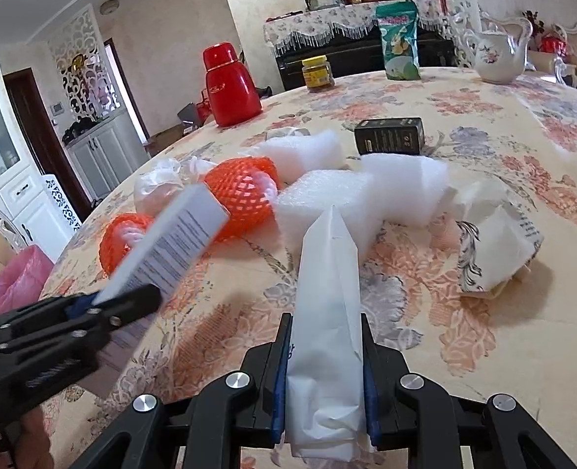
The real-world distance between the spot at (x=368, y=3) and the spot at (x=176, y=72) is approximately 2.76m.
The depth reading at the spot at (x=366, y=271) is 0.22m.
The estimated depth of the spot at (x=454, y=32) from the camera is 1.90m.
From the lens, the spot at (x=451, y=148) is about 0.34m away.
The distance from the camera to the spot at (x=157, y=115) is 3.92m.
